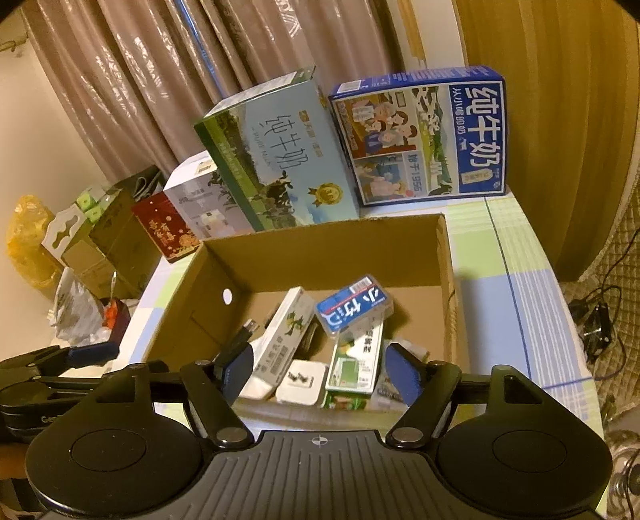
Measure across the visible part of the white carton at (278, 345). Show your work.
True span ≈ 4.5 cm
Edge pixels: (261, 337), (294, 353)
Apparent span = sqrt((294 - 261)^2 + (353 - 337)^2) = 37 px
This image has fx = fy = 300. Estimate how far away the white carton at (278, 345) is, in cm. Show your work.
Distance from the camera = focal length * true span / apparent span = 300 * 4.5 / 37 = 36.5 cm
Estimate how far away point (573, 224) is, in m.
0.578
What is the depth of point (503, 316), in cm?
32.7
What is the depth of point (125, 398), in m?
0.065
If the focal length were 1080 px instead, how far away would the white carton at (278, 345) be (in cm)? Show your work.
Distance from the camera = focal length * true span / apparent span = 1080 * 4.5 / 37 = 131.4 cm
